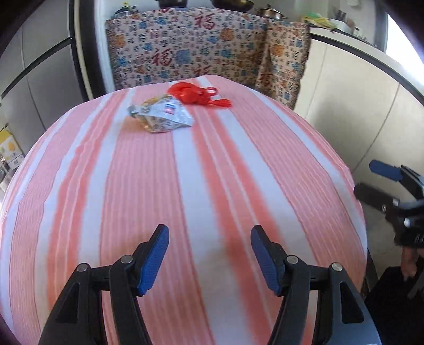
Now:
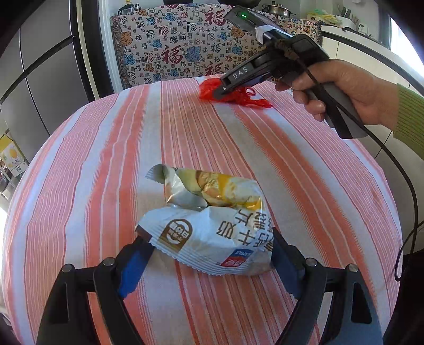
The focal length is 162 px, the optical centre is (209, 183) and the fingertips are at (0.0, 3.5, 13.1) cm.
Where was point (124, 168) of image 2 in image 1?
[88, 162]
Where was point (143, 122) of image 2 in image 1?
[112, 124]
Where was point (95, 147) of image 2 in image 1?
[73, 145]
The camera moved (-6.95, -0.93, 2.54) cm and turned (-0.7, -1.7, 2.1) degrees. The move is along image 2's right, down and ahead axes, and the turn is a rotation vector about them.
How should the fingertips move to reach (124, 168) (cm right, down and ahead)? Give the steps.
Match in image 1: (88, 162)
Lens distortion: too large to triangulate
Estimated depth ≈ 15.1 cm
Right of the camera ≈ -8.8 cm
Down from the camera ≈ -1.5 cm
Offset = (right, down, depth) − fingertips = (-8.8, -1.5, 15.1) − (0.0, 3.5, 13.1) = (-8.8, -5.0, 2.0) cm
Between the fingers? no
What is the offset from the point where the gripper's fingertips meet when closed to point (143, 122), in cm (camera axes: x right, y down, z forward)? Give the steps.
Match in image 1: (112, 124)
Lens distortion: too large to triangulate
Estimated depth ≈ 20.5 cm
Right of the camera ≈ -9.4 cm
Down from the camera ≈ -8.6 cm
Offset = (right, down, depth) − fingertips = (-9.4, -8.6, 20.5) − (0.0, 3.5, 13.1) = (-9.4, -12.1, 7.4) cm
Between the fingers? no
